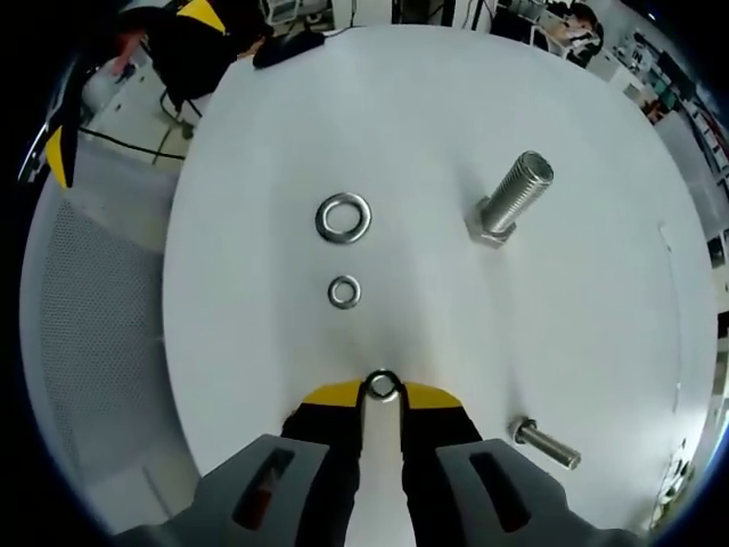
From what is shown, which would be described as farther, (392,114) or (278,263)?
(392,114)

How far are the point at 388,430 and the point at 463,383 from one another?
4.9cm

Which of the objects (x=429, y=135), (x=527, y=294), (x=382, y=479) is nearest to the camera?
(x=382, y=479)

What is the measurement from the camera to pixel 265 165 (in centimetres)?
16.1

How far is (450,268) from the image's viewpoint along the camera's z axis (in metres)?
0.137

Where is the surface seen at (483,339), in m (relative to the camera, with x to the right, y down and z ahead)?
(0.064, 0.035, 0.126)

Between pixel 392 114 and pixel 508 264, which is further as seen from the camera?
pixel 392 114

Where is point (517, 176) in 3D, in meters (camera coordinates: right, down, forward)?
(0.064, -0.046, 0.087)

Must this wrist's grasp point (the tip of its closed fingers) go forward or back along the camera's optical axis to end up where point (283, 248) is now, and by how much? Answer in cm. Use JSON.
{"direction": "forward", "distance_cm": 1.8}

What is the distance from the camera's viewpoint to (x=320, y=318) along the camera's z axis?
0.133m

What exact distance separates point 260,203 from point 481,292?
0.518 ft

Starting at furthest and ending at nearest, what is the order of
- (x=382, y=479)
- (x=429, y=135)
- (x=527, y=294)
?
(x=429, y=135), (x=527, y=294), (x=382, y=479)

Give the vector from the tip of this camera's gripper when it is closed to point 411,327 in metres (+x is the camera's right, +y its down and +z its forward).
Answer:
(0.017, -0.035, 0.005)

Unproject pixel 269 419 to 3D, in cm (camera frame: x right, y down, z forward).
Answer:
(-6.3, 8.6, 12.0)

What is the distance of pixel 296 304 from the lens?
13.5 centimetres

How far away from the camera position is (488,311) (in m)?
0.130

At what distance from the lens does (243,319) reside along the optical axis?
13.5cm

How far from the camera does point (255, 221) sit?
0.150 metres

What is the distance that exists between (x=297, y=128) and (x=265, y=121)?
0.043 metres

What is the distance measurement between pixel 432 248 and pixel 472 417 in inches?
4.10

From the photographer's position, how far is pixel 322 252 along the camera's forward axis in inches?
5.60

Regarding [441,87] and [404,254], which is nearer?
[404,254]

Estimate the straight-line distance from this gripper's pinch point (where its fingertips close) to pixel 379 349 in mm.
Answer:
24

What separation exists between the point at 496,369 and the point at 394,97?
0.758ft

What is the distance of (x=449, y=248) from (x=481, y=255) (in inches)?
0.83

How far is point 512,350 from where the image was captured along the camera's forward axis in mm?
124

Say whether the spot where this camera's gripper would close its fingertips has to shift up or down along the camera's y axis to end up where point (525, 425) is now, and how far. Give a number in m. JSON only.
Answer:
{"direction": "down", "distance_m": 0.027}
